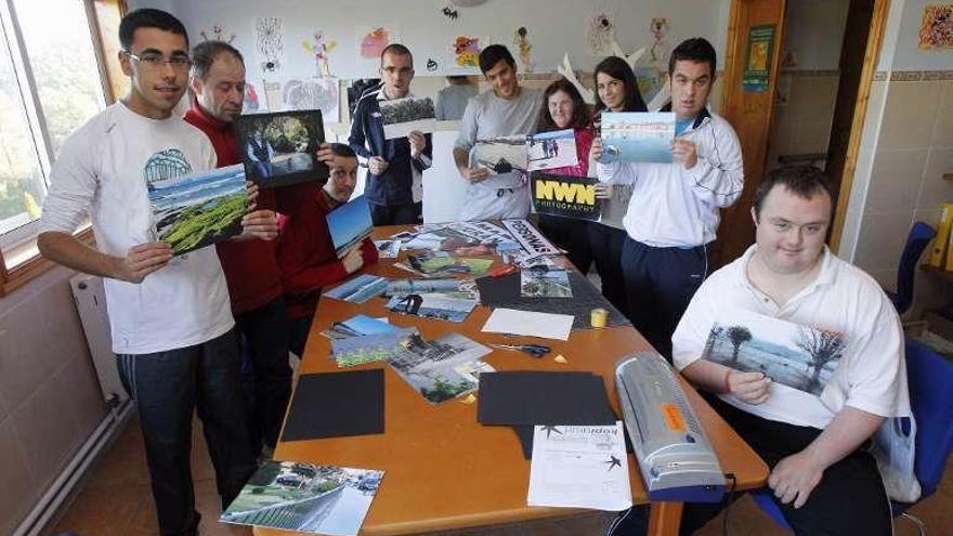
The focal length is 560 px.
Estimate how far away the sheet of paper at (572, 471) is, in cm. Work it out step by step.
Edge pixels: (529, 469), (628, 469)
Physical size across the view ≈ 19.3 cm
Size in the image = 628 − 529 = 99 px
Depth = focal length × physical size / size in the image = 560 × 19.3 / 99 = 109.2 cm
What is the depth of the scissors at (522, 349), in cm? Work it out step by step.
Edge pixels: (492, 344), (549, 353)
Physical size across the view ≈ 16.1 cm
Size in the image = √((549 − 492)² + (353 − 344)²) = 58 px
Depth = focal length × physical size / size in the image = 560 × 16.1 / 58 = 155.4 cm
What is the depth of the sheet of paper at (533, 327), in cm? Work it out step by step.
Edge pixels: (486, 319), (571, 328)
Physical size across the view ≈ 26.5 cm
Size in the image = √((571 − 486)² + (328 − 319)²) = 85 px
Depth = focal length × physical size / size in the image = 560 × 26.5 / 85 = 174.6 cm
